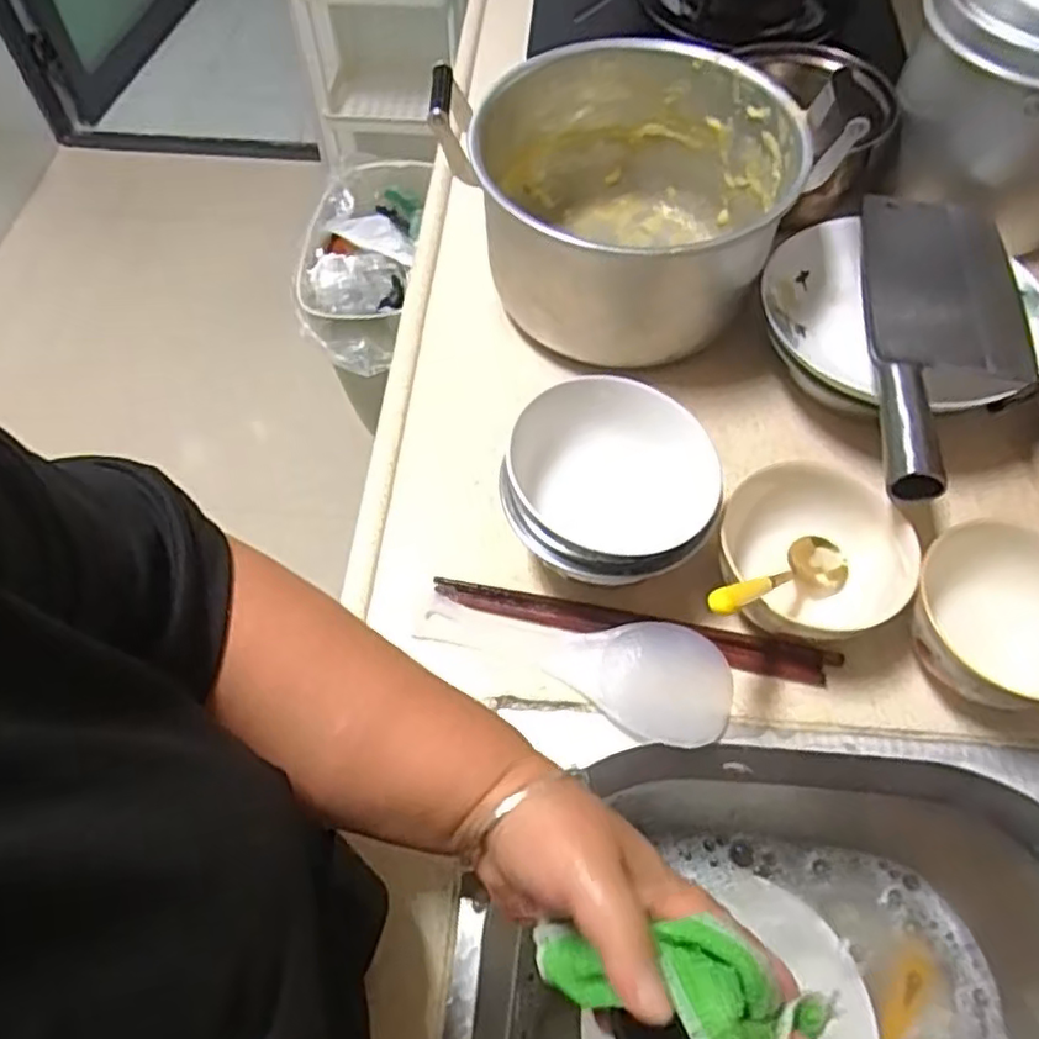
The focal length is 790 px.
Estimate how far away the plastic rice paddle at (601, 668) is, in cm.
49.6
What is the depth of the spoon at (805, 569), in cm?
46.1
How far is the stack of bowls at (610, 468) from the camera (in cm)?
50.0
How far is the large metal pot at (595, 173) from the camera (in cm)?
61.5
